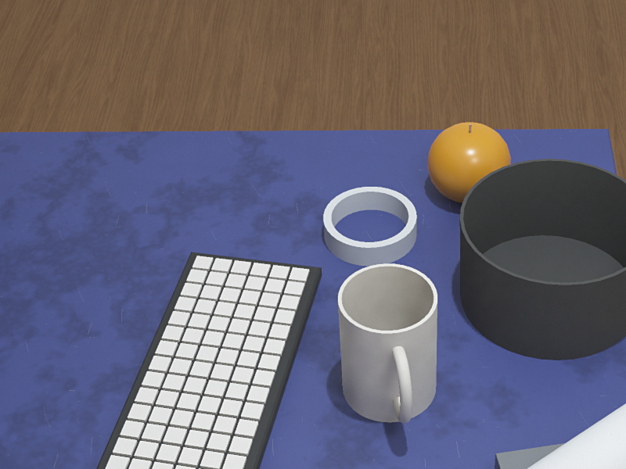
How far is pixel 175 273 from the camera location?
1.275 m

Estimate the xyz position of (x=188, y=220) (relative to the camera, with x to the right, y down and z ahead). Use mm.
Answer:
(-126, -14, 1333)

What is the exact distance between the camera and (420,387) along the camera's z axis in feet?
3.627

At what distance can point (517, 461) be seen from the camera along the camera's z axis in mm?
1044

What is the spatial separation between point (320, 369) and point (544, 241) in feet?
0.877

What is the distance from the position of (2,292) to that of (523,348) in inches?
19.58

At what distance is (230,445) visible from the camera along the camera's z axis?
3.591 feet

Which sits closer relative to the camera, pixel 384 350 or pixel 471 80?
pixel 384 350

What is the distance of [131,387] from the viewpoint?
1167 mm

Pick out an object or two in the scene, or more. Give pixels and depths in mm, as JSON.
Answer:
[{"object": "mug", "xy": [388, 354], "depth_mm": 1066}]

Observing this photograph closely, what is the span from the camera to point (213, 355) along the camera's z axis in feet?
3.832

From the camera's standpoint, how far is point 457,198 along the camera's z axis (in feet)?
4.275

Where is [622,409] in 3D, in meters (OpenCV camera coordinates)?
(0.165, 0.094, 0.702)

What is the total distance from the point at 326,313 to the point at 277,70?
1711 mm

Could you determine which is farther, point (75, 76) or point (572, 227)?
point (75, 76)

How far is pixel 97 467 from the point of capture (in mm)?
1086

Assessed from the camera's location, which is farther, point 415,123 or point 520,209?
point 415,123

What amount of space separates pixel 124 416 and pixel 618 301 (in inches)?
17.16
